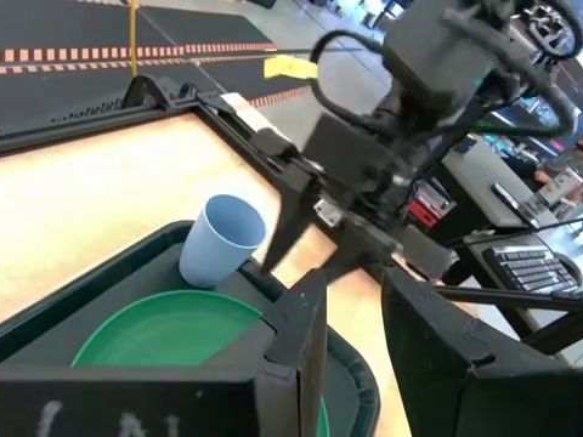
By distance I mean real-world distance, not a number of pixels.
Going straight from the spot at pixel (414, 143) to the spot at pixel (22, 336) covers 35.3 cm.
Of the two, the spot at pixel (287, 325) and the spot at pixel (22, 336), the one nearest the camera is the spot at pixel (287, 325).
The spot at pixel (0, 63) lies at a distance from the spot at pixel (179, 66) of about 98.4 cm.
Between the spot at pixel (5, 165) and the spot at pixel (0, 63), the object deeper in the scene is the spot at pixel (0, 63).
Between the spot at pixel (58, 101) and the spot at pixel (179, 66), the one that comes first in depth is the spot at pixel (58, 101).
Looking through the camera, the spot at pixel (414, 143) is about 28.2 cm away.
